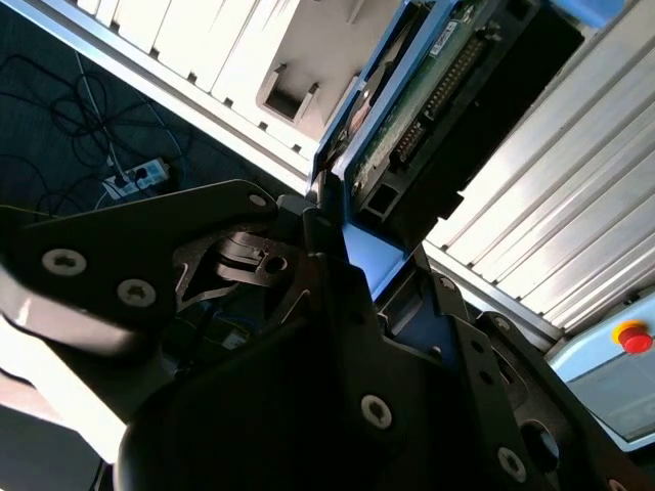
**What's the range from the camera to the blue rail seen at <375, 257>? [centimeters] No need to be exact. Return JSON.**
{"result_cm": 13}

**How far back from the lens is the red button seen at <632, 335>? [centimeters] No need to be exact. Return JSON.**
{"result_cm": 44}

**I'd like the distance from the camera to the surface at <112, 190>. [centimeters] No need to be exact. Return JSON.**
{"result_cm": 135}

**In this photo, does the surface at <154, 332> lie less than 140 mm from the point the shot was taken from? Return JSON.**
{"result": true}

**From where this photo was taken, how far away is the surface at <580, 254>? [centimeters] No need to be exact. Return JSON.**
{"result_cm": 45}

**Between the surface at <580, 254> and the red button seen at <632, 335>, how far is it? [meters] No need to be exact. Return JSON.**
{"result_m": 0.10}

